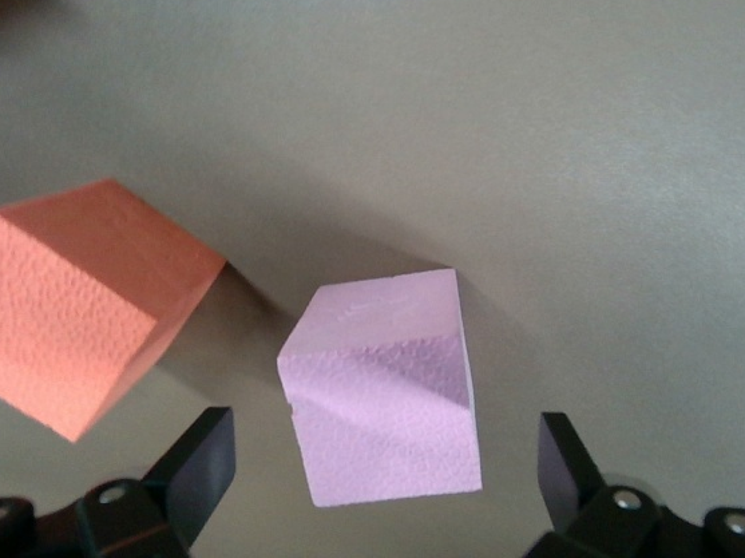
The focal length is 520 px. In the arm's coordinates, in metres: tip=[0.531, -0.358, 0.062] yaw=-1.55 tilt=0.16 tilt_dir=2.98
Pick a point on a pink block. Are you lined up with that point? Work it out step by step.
Pink block: pixel (384, 392)
Where the gripper would land: (389, 426)
Error right in the image ≈ -0.001 m
Error up in the image ≈ 0.013 m
Image right, in the arm's axes = (cos(yaw), sin(yaw)) = (cos(-1.55), sin(-1.55)) = (0.021, -1.000)
Image up, in the arm's axes = (-sin(yaw), cos(yaw)) = (1.000, 0.021)
Move = error right × image right + error up × image up = -0.001 × (0.021, -1.000) + 0.013 × (1.000, 0.021) = (0.013, 0.001) m
Target = tip + move = (0.531, -0.358) + (0.013, 0.001) = (0.544, -0.357) m
Length of the move = √(0.013² + 0.001²) = 0.013 m
Lined up (within 0.02 m)? 0.013 < 0.02, so yes
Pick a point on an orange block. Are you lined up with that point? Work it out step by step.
Orange block: pixel (88, 297)
Where the gripper would land: (389, 426)
Error right in the image ≈ -0.095 m
Error up in the image ≈ 0.045 m
Image right, in the arm's axes = (cos(yaw), sin(yaw)) = (cos(-1.55), sin(-1.55)) = (0.021, -1.000)
Image up, in the arm's axes = (-sin(yaw), cos(yaw)) = (1.000, 0.021)
Move = error right × image right + error up × image up = -0.095 × (0.021, -1.000) + 0.045 × (1.000, 0.021) = (0.043, 0.096) m
Target = tip + move = (0.531, -0.358) + (0.043, 0.096) = (0.574, -0.262) m
Length of the move = √(0.043² + 0.096²) = 0.105 m
Lined up (within 0.02 m)? 0.105 ≥ 0.02, so no
